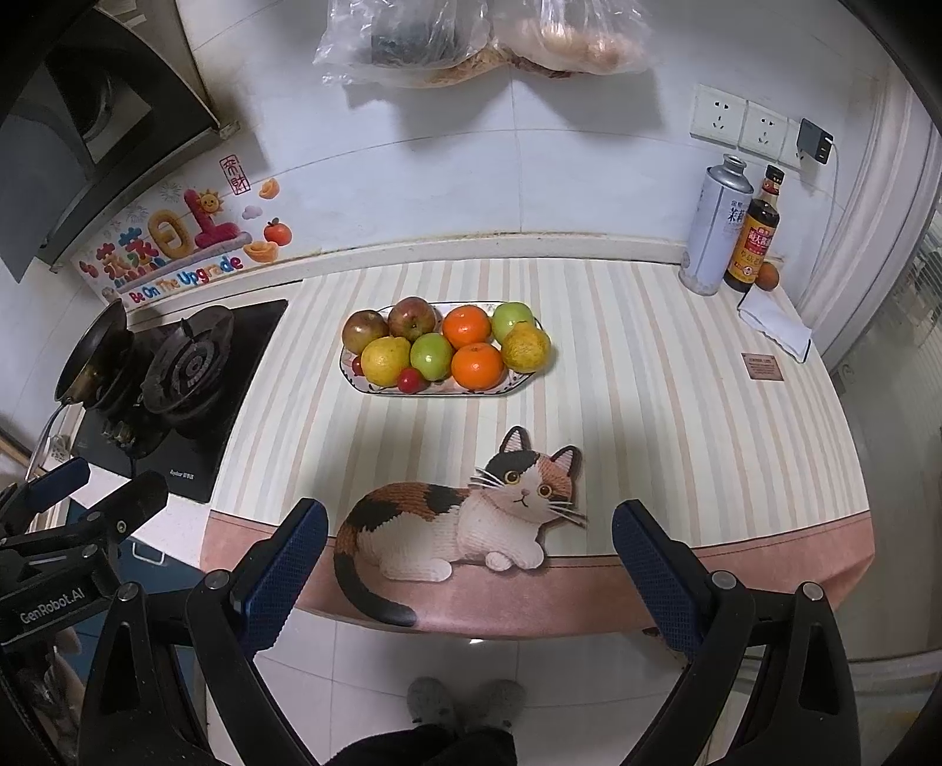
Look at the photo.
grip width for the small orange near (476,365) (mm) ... 60
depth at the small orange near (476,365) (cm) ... 42
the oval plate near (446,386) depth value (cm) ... 46
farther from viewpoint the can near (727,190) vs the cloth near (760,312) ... cloth
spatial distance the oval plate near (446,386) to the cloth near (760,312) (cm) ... 54
